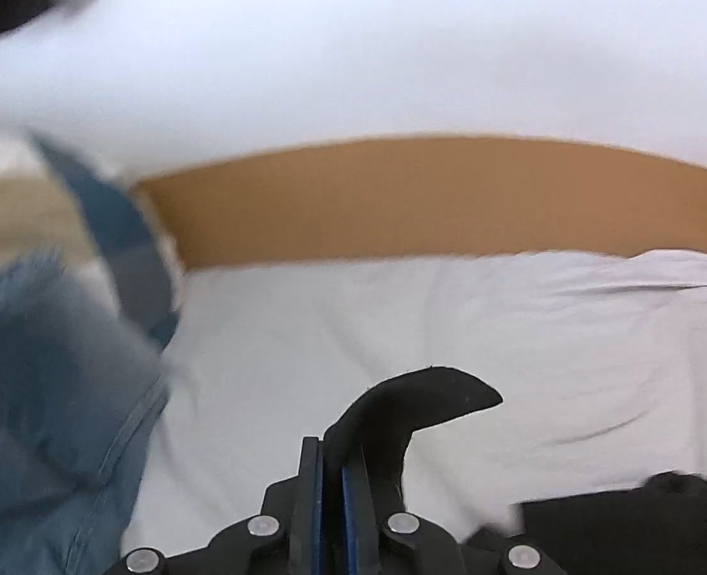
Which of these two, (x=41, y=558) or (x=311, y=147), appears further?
(x=311, y=147)

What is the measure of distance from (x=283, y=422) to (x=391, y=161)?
17.35 inches

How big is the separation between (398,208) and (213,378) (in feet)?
1.32

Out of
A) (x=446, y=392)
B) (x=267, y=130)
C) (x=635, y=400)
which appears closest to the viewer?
(x=446, y=392)

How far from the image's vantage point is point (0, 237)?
0.33 m

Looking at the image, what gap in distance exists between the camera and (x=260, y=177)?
66.3 cm

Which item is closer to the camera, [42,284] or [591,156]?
[42,284]

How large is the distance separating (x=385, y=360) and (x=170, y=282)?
40.5 centimetres

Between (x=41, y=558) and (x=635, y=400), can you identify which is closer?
(x=41, y=558)

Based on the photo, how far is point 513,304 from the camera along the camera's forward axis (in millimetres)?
541

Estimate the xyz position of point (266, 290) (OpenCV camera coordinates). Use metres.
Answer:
(-0.149, 0.004, 0.659)

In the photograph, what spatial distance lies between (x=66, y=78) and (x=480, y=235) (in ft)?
2.97

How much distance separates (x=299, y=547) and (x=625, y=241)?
76.6 centimetres

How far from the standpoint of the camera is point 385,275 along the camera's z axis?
648mm

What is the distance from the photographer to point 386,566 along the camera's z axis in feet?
0.21

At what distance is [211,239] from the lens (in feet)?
2.39

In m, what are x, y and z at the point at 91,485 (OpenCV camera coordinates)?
(-0.285, 0.207, 0.315)

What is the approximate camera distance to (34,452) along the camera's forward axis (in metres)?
0.29

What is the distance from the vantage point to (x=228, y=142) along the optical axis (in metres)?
0.65

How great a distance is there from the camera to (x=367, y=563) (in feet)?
0.21

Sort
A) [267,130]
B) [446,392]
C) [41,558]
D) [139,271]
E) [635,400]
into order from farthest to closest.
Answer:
1. [267,130]
2. [139,271]
3. [635,400]
4. [41,558]
5. [446,392]

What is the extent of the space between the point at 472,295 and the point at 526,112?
32.0cm

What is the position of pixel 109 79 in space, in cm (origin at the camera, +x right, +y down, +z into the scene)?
(-46.8, -44.0, 59.1)
